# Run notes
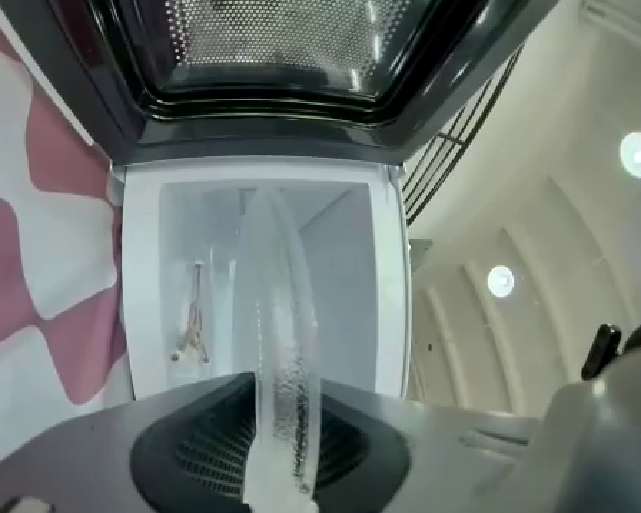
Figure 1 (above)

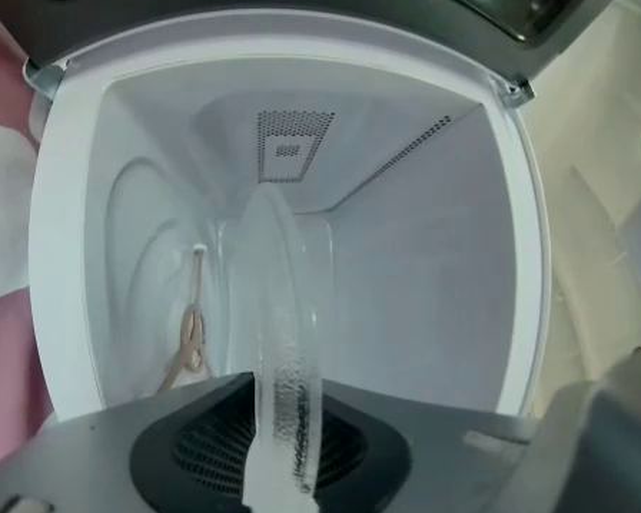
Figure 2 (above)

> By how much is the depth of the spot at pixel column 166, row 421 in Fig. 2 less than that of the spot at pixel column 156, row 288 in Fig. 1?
8.1 centimetres
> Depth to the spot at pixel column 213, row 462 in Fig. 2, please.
5.6 centimetres
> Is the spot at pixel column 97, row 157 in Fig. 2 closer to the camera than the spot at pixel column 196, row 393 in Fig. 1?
Yes
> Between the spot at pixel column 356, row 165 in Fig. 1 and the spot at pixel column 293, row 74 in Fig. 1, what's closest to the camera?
The spot at pixel column 293, row 74 in Fig. 1
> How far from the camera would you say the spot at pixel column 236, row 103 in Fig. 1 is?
10.9 centimetres
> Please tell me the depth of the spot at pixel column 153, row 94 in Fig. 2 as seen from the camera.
6.2 centimetres
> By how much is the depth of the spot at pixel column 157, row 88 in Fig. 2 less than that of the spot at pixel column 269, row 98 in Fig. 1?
5.4 centimetres
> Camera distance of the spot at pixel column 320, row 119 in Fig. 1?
12.7 centimetres
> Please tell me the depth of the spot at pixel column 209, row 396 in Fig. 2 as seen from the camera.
6.9 centimetres
